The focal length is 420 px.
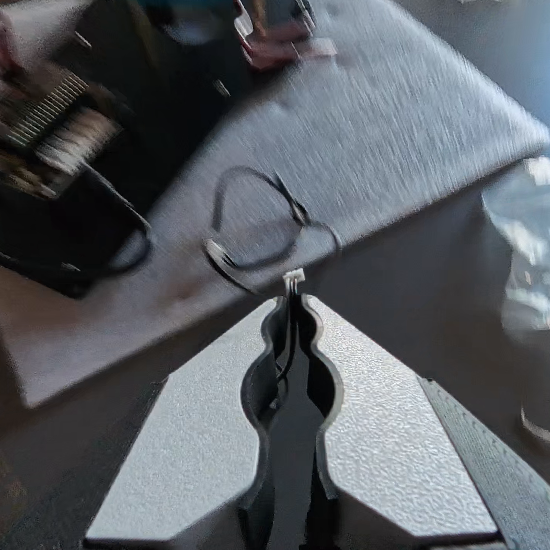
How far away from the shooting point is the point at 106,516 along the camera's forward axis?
0.209 feet

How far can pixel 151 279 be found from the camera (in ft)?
0.69

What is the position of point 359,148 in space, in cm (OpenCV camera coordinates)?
(5.0, -6.9, 25.4)

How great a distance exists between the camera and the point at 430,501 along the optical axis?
6.3cm

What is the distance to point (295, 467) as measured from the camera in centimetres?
16.1

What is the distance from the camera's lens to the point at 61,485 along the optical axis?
7.0cm

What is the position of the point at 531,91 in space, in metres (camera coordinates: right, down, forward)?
(0.168, -0.114, 0.284)

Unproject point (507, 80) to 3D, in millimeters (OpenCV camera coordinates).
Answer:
(154, -122, 290)

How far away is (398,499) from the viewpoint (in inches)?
2.50

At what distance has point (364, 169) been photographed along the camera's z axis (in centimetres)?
24.5

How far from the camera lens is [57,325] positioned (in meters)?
0.20

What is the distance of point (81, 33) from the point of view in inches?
12.02
